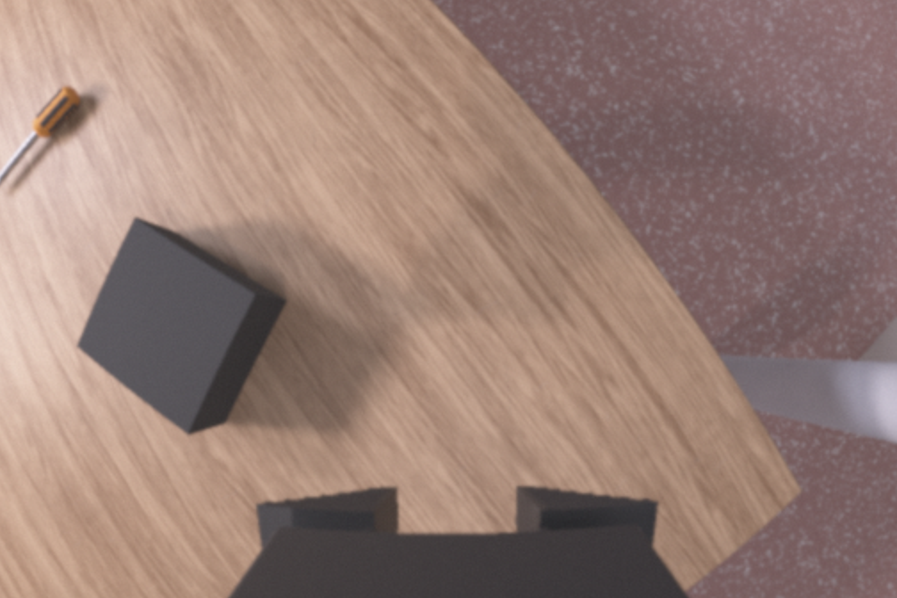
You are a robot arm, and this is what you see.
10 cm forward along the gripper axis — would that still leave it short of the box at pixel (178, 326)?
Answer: Yep
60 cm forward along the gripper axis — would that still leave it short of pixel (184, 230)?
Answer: Nope
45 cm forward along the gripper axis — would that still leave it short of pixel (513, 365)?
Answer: Nope
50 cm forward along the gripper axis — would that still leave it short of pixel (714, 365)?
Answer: Nope
